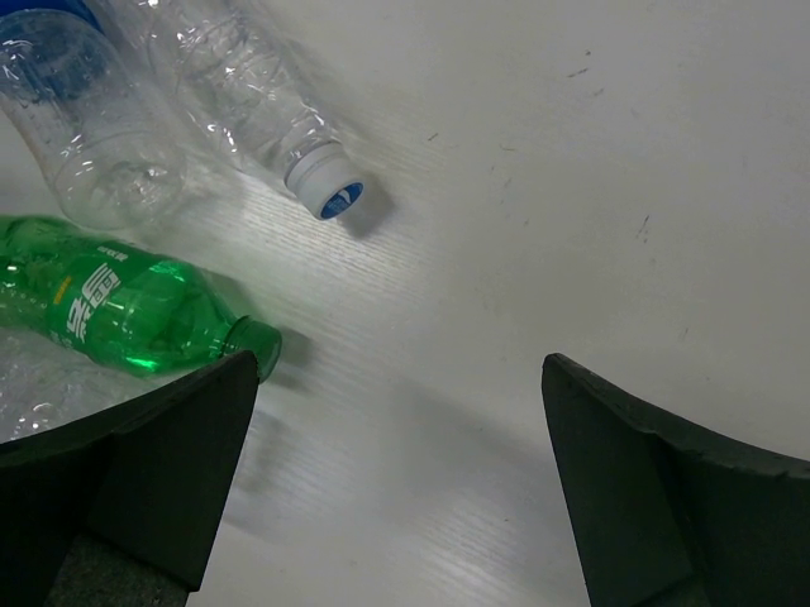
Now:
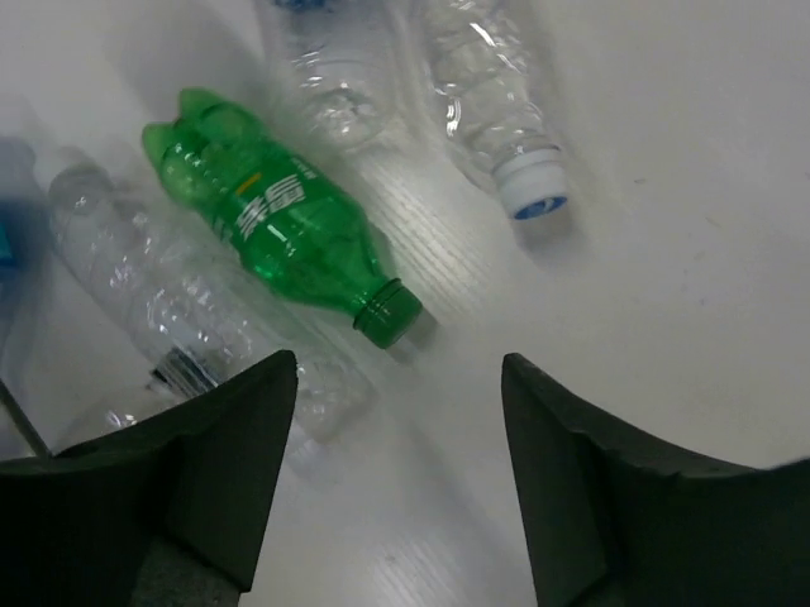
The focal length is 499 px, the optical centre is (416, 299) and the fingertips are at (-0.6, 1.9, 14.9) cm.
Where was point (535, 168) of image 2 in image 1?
[317, 168]
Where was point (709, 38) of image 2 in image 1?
out of view
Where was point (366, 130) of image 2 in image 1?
[171, 189]
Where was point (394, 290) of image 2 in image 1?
[243, 327]
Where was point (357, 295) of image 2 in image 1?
[211, 345]
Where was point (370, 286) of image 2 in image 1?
[220, 332]
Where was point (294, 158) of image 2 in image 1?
[101, 247]
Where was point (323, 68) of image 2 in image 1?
[90, 151]
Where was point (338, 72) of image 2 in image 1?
[107, 149]
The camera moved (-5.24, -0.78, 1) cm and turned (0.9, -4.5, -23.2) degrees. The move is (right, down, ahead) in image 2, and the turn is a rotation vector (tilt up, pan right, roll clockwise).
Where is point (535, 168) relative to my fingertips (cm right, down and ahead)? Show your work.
Match in image 1: (317, 168)
Lens distortion: small
With the camera's turn undone = (317, 168) rotated by (-0.9, 4.5, 23.2) degrees = (413, 157)
Shift in x = 413 - 535 = -122 px
Pixels from centre = 413 - 416 = -3 px
Depth = (focal length × move right - pixels from centre × move ahead) / shift = (499 × (-5.24) - (-3) × 1) / (-122) = (-2614.76 - (-3)) / (-122) = -2611.76 / (-122) = 21.4 cm
Right of the camera = (x - centre x) × depth / focal length = (535 - 416) × 21.4 / 499 = 5.1 cm
Down from the camera = (y - centre y) × depth / focal length = (168 - 299) × 21.4 / 499 = -5.6 cm
From the fingertips = (right, down, depth) - fingertips = (5.1, -5.6, 21.4) - (-0.6, 1.9, 14.9) = (5.7, -7.5, 6.5) cm
Between the fingers? no
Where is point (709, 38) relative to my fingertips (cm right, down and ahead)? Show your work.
Match in image 1: out of view, so can't triangulate
Depth ≈ 25.2 cm
Right of the camera ≈ 15.0 cm
Down from the camera ≈ -13.4 cm
From the fingertips = (right, down, depth) - fingertips = (15.0, -13.4, 25.2) - (-0.6, 1.9, 14.9) = (15.6, -15.3, 10.3) cm
Between the fingers? no
